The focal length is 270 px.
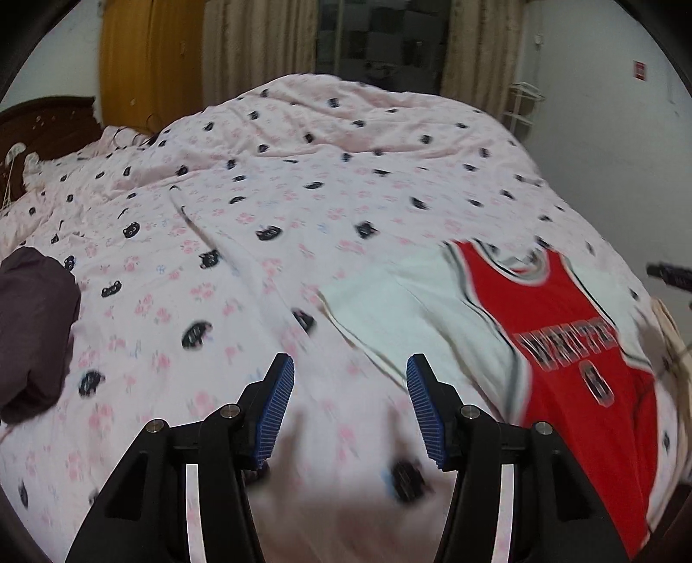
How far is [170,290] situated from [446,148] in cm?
66.4

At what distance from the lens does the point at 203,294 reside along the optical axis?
239mm

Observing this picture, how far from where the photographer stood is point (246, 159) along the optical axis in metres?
0.540

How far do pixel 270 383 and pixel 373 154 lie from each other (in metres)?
0.610

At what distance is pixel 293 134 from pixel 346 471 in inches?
26.99

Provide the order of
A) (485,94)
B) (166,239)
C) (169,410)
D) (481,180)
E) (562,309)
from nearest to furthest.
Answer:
(169,410) → (562,309) → (166,239) → (481,180) → (485,94)

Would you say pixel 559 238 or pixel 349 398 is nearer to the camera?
pixel 349 398

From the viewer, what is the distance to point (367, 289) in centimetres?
25.3

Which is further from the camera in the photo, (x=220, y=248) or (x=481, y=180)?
(x=481, y=180)

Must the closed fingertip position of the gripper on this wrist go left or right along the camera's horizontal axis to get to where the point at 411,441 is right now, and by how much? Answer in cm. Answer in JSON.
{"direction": "right", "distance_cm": 4.2}

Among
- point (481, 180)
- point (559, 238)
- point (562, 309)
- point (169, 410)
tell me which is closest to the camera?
point (169, 410)

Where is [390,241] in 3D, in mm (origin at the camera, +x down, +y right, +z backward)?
(-60, 51, -310)

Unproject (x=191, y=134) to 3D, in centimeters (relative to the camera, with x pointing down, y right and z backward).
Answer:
(-40.4, -40.0, -50.8)

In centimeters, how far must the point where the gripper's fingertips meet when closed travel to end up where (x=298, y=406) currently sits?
6.2

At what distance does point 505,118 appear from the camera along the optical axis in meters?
1.356

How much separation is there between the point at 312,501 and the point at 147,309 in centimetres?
23.5

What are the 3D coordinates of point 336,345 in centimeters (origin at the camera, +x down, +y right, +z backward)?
(4.1, -0.8, -20.2)

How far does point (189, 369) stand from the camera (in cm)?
17.6

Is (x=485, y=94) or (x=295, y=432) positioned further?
(x=485, y=94)

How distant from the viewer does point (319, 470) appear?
0.431ft

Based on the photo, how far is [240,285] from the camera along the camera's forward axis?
0.247m

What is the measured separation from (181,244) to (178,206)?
13.9 centimetres

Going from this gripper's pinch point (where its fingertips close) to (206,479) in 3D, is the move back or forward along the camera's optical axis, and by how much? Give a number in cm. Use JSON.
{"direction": "back", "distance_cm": 8.5}

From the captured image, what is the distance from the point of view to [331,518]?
0.356 ft

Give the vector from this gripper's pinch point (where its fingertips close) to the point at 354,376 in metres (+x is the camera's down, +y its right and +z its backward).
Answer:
(0.025, 0.005, -0.052)

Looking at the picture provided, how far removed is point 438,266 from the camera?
0.266 metres

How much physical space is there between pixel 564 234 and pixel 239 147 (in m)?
0.753
